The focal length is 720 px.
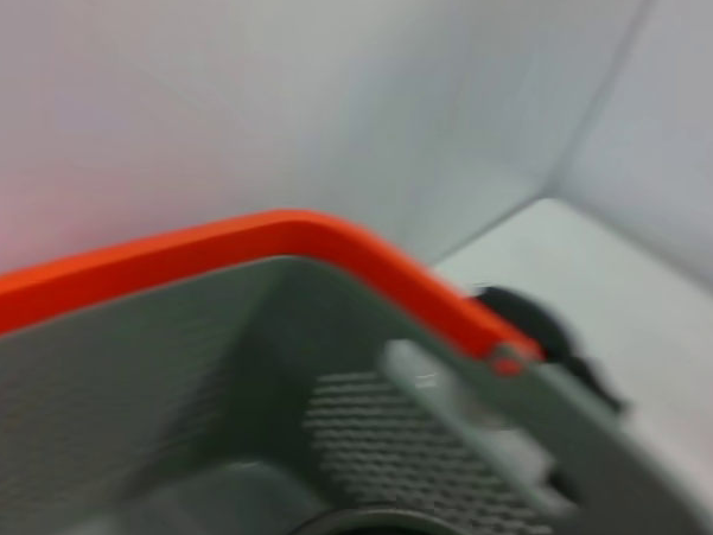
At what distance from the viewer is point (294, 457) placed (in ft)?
1.44

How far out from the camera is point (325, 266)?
37.0 cm

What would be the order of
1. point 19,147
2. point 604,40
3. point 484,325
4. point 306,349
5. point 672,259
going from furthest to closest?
point 672,259, point 604,40, point 306,349, point 484,325, point 19,147

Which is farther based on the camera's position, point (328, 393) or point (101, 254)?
point (328, 393)

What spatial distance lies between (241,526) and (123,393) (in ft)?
0.40

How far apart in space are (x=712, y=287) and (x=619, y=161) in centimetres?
17.3

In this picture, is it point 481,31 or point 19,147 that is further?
point 481,31

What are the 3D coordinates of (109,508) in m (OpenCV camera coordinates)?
(-0.142, 0.139, 0.419)

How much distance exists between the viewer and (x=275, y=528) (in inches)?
17.34

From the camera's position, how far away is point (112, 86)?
0.954ft

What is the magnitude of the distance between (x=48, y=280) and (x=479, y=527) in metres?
0.23

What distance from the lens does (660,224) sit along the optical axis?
2.688 feet

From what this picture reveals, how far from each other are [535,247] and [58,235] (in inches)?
23.48

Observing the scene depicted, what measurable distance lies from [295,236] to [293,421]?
4.81 inches

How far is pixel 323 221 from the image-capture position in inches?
14.63

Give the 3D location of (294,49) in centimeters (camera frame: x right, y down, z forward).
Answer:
(-3.1, -10.9, 36.2)

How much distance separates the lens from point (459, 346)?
1.127 feet

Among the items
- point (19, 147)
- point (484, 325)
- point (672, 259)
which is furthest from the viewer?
point (672, 259)

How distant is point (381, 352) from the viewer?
0.37 m

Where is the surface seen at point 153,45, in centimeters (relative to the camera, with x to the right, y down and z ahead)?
(-8.2, -9.0, 29.4)

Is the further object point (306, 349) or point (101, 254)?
point (306, 349)

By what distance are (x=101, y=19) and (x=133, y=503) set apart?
0.28m

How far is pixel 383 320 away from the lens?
14.36 inches
